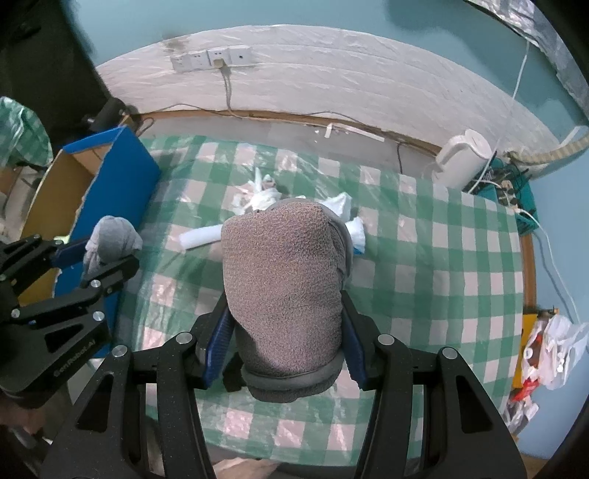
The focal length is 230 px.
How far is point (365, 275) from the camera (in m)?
0.269
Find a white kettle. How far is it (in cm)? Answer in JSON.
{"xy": [465, 155], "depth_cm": 51.3}
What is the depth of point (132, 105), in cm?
83.7
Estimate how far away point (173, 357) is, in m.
0.062
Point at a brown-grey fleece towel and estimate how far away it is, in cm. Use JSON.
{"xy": [287, 257], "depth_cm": 9.0}
